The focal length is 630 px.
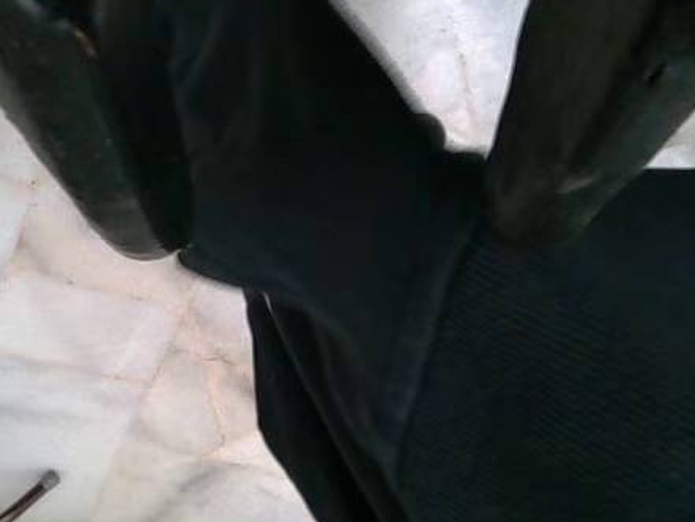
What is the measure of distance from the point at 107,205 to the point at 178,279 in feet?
2.731

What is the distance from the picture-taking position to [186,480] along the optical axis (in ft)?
3.401

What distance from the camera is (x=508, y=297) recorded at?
0.110 metres

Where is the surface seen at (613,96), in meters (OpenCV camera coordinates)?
(0.028, -0.017, 0.068)

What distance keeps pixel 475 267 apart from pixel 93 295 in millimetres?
845

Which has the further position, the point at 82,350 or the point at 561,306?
the point at 82,350

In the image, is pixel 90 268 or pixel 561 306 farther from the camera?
pixel 90 268

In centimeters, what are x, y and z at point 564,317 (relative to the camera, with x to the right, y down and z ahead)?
(3.7, 1.0, 10.8)

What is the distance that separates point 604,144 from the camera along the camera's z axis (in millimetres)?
72

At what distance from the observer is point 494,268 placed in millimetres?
109

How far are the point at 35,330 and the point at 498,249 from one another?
899 millimetres

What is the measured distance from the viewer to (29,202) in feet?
2.590

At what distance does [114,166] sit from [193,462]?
41.13 inches

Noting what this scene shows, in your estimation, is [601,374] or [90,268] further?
[90,268]

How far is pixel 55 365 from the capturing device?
2.931 ft

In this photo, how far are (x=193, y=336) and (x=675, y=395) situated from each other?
871 mm

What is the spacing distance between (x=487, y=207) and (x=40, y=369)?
3.082 feet

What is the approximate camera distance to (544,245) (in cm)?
9.5

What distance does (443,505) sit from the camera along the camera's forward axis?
115 mm

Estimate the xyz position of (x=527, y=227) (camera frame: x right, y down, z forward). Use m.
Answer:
(0.026, -0.005, 0.093)

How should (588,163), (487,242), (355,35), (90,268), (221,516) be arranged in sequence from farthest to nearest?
(221,516), (90,268), (355,35), (487,242), (588,163)

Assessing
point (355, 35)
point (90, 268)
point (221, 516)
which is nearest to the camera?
point (355, 35)

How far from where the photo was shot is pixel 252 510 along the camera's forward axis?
1.099 m
